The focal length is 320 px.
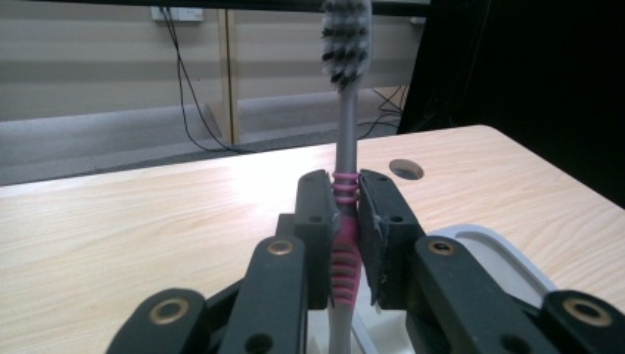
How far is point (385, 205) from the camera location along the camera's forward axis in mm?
84

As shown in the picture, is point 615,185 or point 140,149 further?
point 140,149

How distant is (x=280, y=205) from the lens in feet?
1.192

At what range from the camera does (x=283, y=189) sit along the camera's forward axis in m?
0.387

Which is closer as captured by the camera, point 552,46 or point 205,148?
point 552,46

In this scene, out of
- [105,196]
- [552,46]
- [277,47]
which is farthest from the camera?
[277,47]

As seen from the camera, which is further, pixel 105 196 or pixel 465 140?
pixel 465 140

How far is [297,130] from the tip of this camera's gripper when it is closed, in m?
1.678

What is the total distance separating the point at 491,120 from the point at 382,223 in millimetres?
1246

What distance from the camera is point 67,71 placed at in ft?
3.668

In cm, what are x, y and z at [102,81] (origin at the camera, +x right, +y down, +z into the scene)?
(-78.4, -35.6, 118.3)

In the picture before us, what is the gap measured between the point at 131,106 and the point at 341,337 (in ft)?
4.687

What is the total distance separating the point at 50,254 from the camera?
28.2 centimetres

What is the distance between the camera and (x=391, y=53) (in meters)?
1.666

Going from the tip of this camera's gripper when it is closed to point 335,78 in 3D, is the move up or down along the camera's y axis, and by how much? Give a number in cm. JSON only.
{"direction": "up", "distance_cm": 3.7}

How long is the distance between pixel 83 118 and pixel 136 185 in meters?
1.283

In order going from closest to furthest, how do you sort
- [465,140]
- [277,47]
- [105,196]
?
[105,196] → [465,140] → [277,47]

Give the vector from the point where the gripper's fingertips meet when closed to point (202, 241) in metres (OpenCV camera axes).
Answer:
(-0.117, 0.055, 0.199)

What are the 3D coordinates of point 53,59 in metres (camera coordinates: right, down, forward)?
(-0.886, -0.402, 1.086)

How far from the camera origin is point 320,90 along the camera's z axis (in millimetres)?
1620

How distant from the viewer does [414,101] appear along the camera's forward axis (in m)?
1.432

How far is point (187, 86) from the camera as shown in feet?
4.336

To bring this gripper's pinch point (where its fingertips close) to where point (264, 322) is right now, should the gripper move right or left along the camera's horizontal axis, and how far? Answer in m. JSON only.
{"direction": "left", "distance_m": 0.017}

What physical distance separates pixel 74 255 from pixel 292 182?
23.0 centimetres

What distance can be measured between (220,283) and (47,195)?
22.1cm

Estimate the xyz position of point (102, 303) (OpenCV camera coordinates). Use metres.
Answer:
(-0.168, 0.101, 0.254)

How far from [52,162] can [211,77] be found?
0.775 meters
